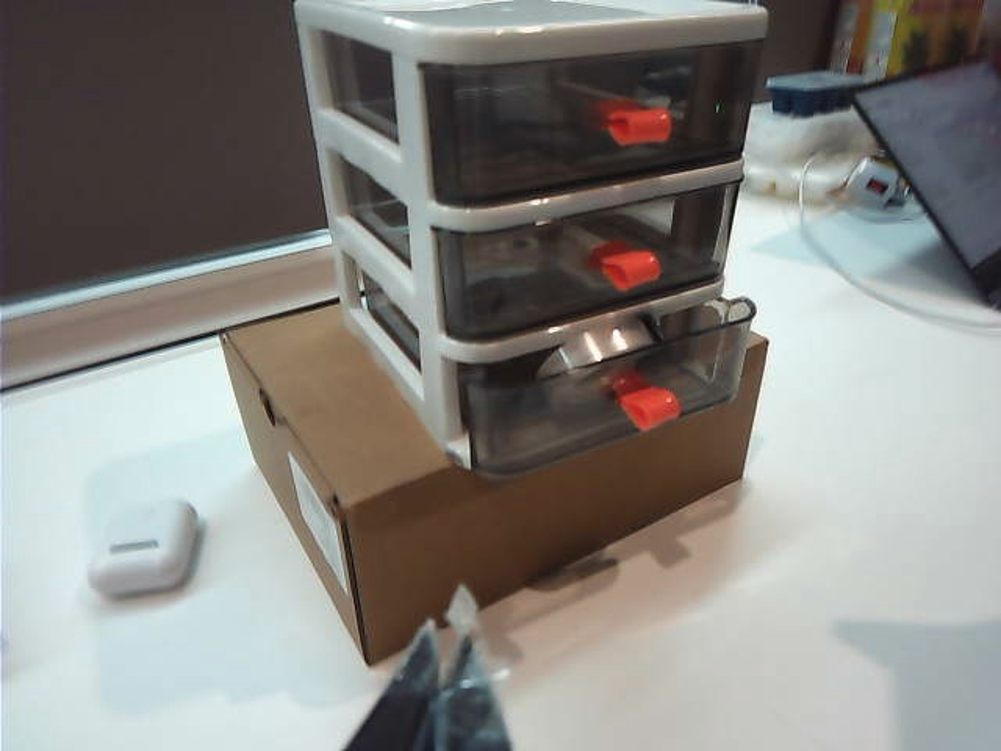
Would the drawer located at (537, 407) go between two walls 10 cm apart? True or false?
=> True.
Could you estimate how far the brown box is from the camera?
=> ~27.9 cm.
